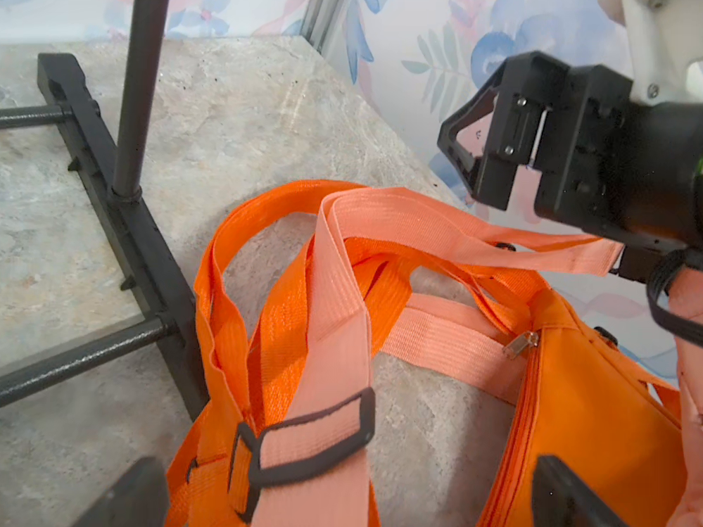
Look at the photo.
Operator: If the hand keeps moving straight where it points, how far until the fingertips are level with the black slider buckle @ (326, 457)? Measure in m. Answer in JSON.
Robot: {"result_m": 0.045}
